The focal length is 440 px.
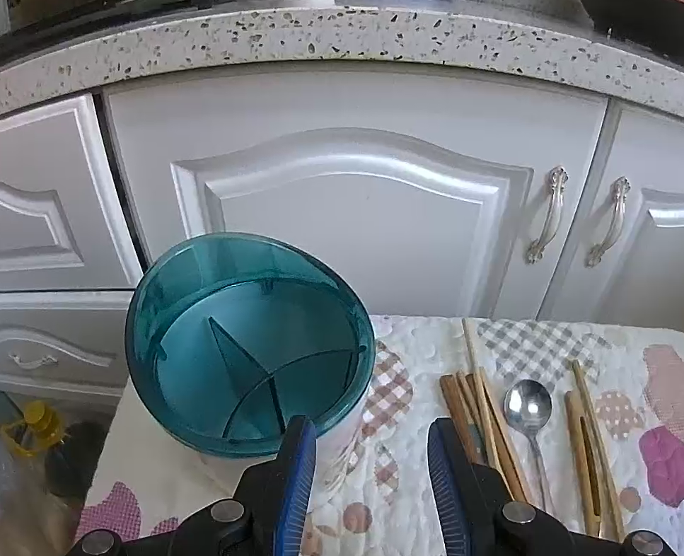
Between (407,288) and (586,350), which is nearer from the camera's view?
(586,350)

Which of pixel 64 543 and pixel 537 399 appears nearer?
pixel 537 399

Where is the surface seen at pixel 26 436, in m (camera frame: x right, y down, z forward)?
(-0.452, 0.206, 0.467)

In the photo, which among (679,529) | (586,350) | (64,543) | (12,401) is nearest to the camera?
(679,529)

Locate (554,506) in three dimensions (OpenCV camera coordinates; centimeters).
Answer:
(14.5, 15.3, 24.3)

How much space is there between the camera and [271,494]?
0.084m

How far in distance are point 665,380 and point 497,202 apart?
0.238 m

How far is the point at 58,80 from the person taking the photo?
287mm

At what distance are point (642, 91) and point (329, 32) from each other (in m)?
0.253

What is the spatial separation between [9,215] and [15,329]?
188mm

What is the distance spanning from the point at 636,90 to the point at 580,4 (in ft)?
1.665

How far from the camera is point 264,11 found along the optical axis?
266 millimetres

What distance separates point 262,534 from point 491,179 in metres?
0.361

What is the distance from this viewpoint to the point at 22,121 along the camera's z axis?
305 millimetres

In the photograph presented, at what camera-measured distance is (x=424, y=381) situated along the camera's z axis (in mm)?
332

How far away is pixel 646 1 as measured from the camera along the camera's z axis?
1.042 feet

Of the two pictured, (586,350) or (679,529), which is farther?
(586,350)

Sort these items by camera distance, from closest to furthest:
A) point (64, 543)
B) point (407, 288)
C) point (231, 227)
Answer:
point (231, 227) → point (407, 288) → point (64, 543)

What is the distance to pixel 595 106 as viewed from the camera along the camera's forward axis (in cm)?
30.7

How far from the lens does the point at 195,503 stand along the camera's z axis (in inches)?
9.96

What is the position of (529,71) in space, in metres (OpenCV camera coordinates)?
(0.136, -0.160, 0.281)

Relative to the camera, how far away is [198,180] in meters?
0.383

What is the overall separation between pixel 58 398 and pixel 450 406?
22.92 inches
